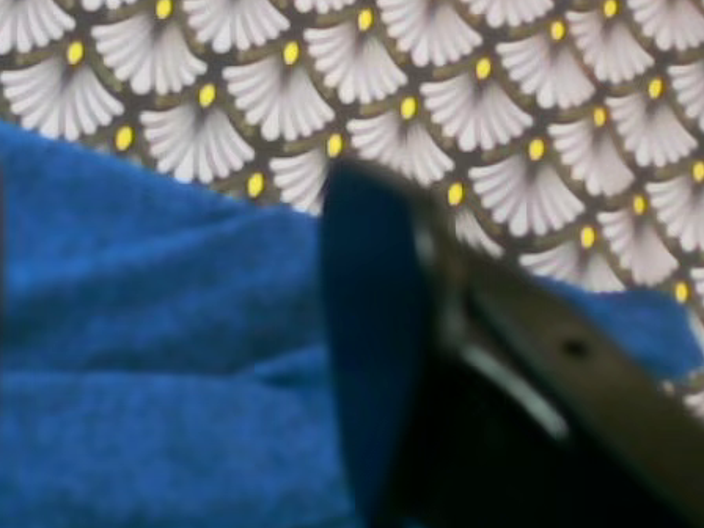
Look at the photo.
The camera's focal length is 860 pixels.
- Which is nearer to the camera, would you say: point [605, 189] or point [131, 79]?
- point [131, 79]
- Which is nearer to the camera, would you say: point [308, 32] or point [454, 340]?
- point [454, 340]
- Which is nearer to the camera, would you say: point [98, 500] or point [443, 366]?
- point [443, 366]
